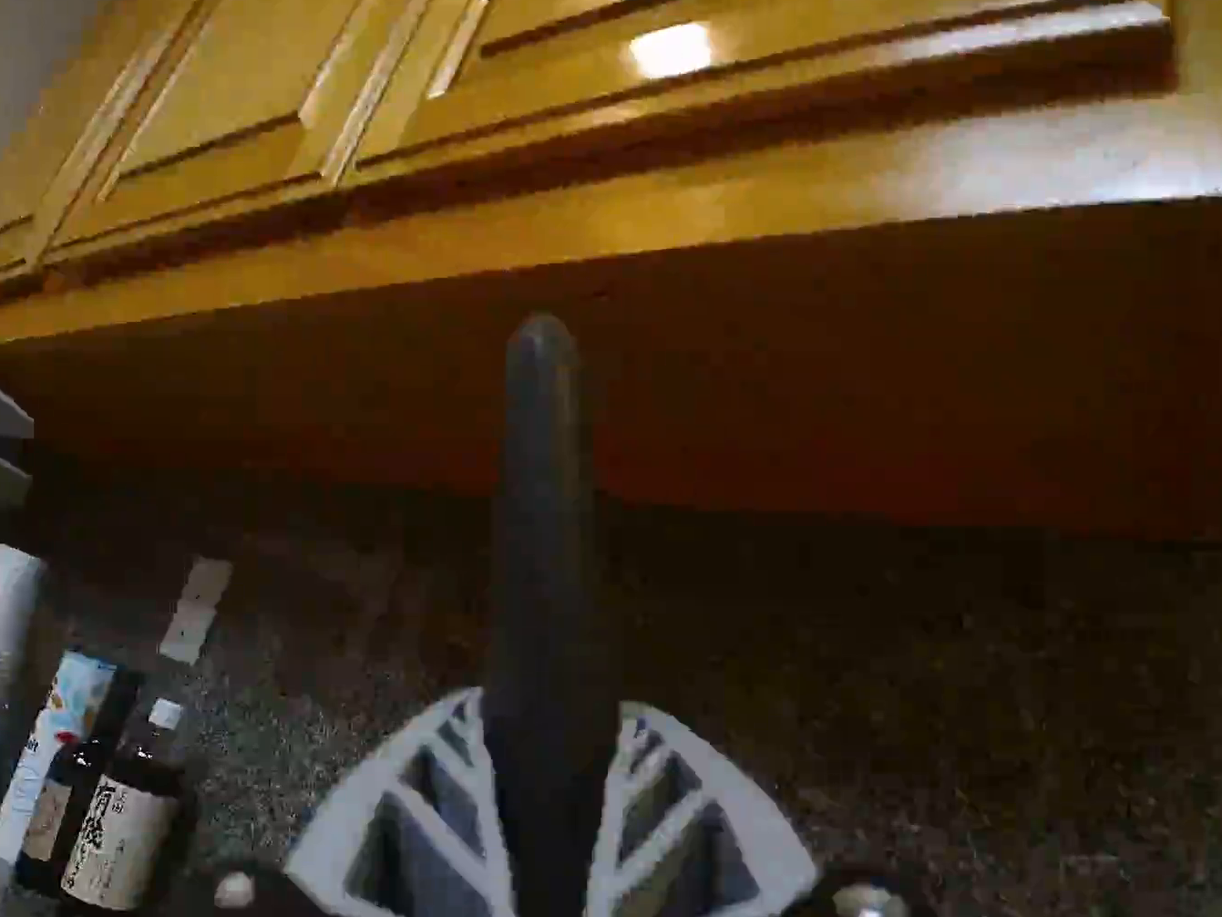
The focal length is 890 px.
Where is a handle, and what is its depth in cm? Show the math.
Pixel: (551, 698)
Edges: (483, 705), (618, 705)
Size in pixels = 618 - 483 = 135 px
Real size ~ 1.8 cm
Depth = focal length * real size / size in pixels = 890 * 1.8 / 135 = 11.9 cm
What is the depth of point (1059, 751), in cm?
43.8
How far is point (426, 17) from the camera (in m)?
0.539
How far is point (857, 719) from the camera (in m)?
0.505
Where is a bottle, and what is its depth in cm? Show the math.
Pixel: (82, 761)
Edges: (27, 885), (120, 667)
Size in pixels = sqrt((120 - 27)**2 + (885 - 667)**2) = 237 px
Real size ~ 21.9 cm
Depth = focal length * real size / size in pixels = 890 * 21.9 / 237 = 82.2 cm
